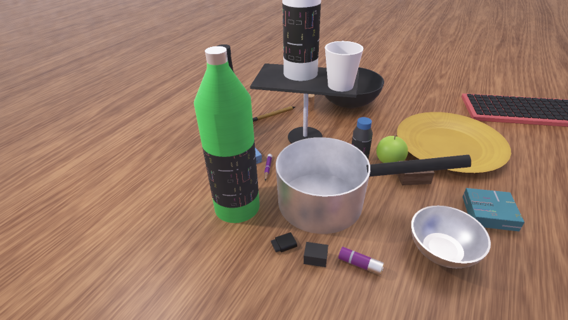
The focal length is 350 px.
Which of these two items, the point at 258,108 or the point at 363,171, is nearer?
the point at 363,171

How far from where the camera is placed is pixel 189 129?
910 millimetres

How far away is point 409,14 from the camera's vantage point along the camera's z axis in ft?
5.483

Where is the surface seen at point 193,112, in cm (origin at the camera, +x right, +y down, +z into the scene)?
(-25.4, -13.4, 97.9)

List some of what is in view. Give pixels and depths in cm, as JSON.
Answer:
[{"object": "pen", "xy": [272, 113], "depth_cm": 94.9}, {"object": "plug", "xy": [284, 242], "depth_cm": 59.9}, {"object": "plate", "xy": [454, 140], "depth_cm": 84.5}, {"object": "pencil", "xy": [267, 166], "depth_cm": 76.7}]

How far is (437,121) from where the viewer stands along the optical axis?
0.899 meters

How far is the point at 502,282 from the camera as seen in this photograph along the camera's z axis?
547 mm

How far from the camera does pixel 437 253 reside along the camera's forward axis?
588mm

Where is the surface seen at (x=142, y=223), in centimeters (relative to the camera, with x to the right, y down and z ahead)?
(-26.4, 11.8, 65.6)

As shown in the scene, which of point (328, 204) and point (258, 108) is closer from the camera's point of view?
point (328, 204)

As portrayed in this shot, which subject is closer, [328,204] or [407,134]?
[328,204]

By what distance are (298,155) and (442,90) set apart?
1.973ft

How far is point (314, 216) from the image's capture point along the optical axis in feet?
1.980

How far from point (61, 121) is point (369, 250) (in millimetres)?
865

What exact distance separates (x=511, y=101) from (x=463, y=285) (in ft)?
2.133

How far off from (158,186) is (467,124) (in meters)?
0.754

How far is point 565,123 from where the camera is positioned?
883mm

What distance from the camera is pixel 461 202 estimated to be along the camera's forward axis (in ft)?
2.247
